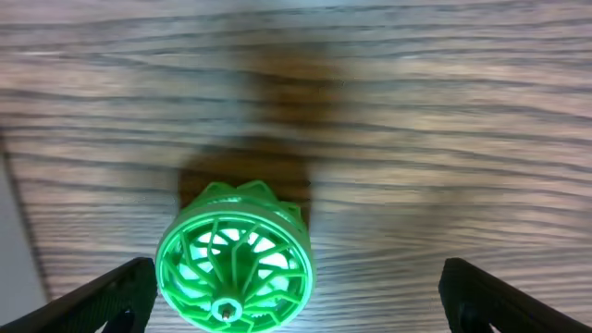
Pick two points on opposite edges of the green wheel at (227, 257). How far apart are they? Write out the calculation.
Real size ≈ 4.7 cm
Endpoints: (156, 259), (311, 255)
Size in pixels = √((311 − 156)² + (259 − 255)²) = 155 px
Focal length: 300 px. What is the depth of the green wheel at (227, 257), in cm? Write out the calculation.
Depth = focal length × real size ÷ size in pixels = 300 × 4.7 ÷ 155 = 9.1 cm
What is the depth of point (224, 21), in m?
0.091
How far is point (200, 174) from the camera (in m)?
0.108
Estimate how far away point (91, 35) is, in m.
0.091
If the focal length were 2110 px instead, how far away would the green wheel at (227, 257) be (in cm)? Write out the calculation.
Depth = focal length × real size ÷ size in pixels = 2110 × 4.7 ÷ 155 = 64.0 cm
